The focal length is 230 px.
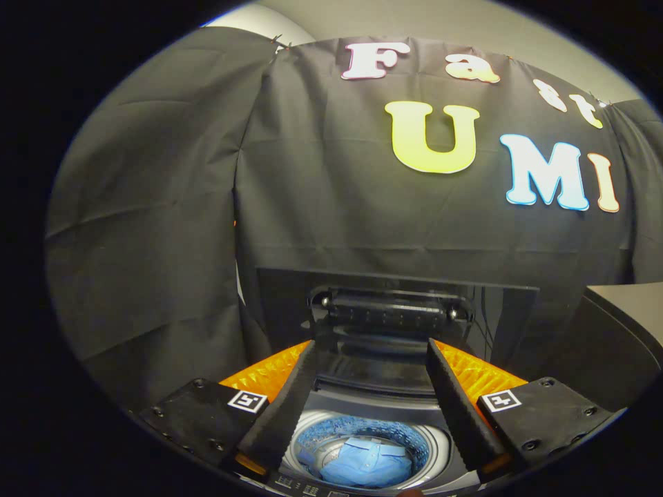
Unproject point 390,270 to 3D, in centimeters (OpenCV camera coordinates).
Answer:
(17.3, 7.6, 65.0)

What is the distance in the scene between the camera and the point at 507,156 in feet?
1.680

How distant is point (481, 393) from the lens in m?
0.061

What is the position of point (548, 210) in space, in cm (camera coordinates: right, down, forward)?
(69.3, -16.1, 47.4)

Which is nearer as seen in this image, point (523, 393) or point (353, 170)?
point (523, 393)

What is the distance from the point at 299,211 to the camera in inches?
25.37

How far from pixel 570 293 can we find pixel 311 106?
47.33 inches

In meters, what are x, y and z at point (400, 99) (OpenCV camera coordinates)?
(0.198, -0.588, 0.584)

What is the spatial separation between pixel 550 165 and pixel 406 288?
0.782 m

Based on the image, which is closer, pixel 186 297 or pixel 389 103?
pixel 186 297

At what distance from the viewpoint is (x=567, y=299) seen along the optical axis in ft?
1.503

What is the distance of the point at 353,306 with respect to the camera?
0.772ft

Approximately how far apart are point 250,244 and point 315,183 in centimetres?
27.3

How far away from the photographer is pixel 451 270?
0.614m

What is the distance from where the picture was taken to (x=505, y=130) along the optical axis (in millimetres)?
494

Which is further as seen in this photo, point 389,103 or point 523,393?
point 389,103

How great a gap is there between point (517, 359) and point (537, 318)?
0.218 m

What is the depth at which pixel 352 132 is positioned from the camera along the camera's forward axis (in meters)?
0.621

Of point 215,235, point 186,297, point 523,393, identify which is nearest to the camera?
point 523,393

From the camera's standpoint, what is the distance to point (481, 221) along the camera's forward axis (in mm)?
573

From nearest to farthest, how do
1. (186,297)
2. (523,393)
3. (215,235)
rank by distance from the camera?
(523,393) → (186,297) → (215,235)

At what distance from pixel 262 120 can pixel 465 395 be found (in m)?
0.847

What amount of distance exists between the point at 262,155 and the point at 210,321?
0.574 m
